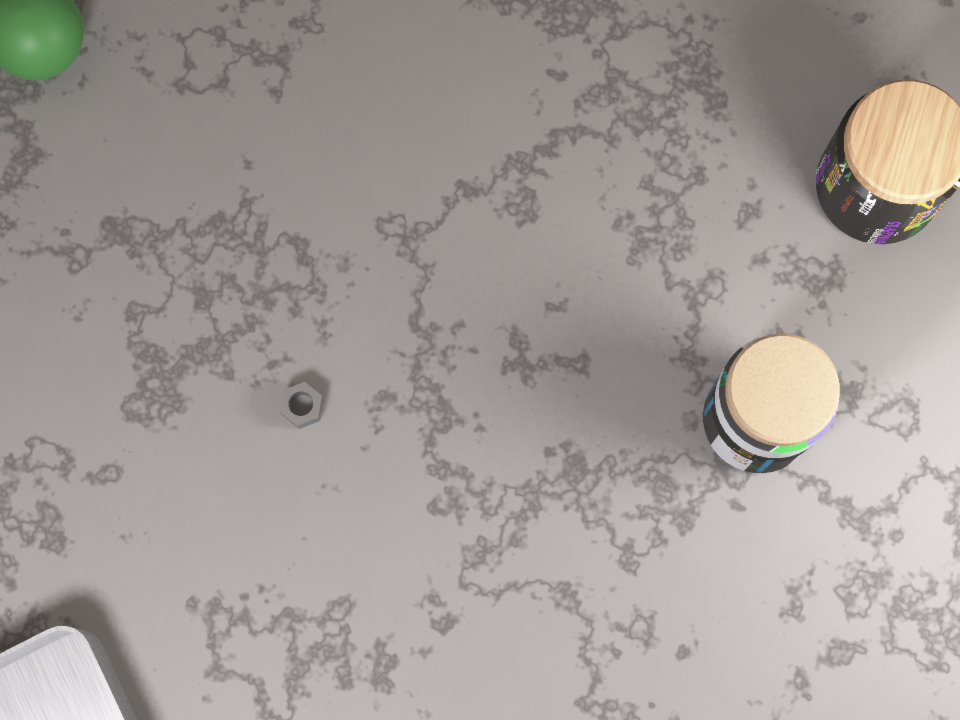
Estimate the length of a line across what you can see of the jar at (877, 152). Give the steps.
Real size ≈ 8.2 cm
Edge pixels: (836, 129), (951, 194)
Apparent size = sqrt((951 - 836)^2 + (194 - 129)^2) = 132 px
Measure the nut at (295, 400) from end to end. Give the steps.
Real size ≈ 3.0 cm
Edge pixels: (283, 390), (319, 419)
Apparent size = sqrt((319 - 283)^2 + (419 - 390)^2) = 46 px
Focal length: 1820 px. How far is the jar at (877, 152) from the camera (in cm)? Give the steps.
Depth = focal length * real size / apparent size = 1820 * 8.2 / 132 = 113.1 cm
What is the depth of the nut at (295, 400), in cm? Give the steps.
Depth = focal length * real size / apparent size = 1820 * 3.0 / 46 = 118.7 cm
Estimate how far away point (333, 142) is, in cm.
124.1
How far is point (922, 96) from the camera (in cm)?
113.5
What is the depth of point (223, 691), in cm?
116.8
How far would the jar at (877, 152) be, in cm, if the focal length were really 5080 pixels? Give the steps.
Depth = focal length * real size / apparent size = 5080 * 8.2 / 132 = 315.6 cm
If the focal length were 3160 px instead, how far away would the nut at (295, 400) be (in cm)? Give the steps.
Depth = focal length * real size / apparent size = 3160 * 3.0 / 46 = 206.1 cm
